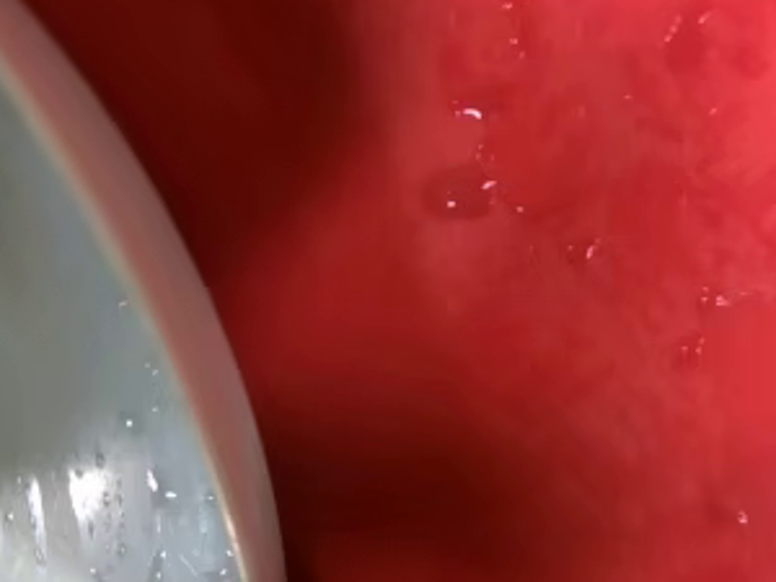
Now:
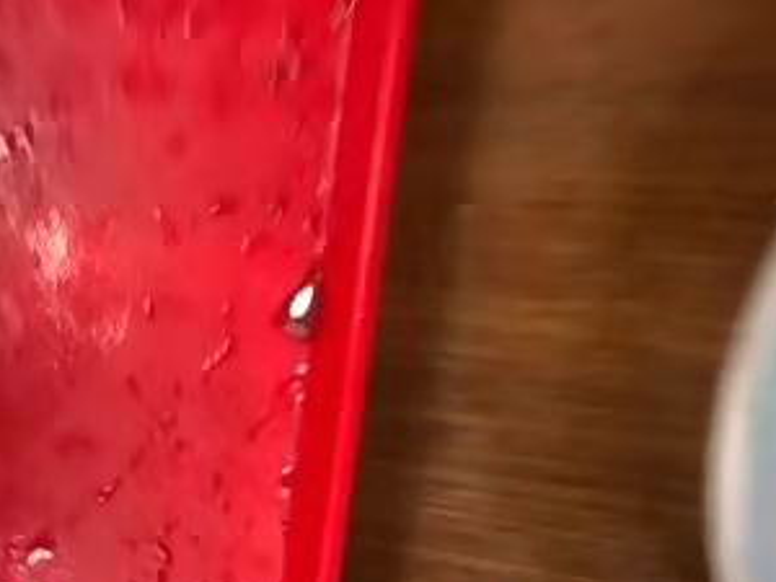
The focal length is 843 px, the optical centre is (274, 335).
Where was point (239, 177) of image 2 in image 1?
out of view
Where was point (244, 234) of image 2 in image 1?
out of view
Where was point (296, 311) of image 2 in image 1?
out of view
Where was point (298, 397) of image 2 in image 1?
out of view
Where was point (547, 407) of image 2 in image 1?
out of view
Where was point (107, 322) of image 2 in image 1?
out of view
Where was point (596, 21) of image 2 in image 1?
out of view
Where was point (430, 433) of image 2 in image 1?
out of view
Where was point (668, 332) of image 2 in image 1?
out of view
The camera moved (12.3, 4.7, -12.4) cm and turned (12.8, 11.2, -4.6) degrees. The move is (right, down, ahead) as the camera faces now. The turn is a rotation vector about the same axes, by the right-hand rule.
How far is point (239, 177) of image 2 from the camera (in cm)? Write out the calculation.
Match in image 1: out of view, so can't triangulate
Depth by eye ≈ 17.0 cm
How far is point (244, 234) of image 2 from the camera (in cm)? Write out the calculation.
Match in image 1: out of view, so can't triangulate
Depth by eye ≈ 17.1 cm
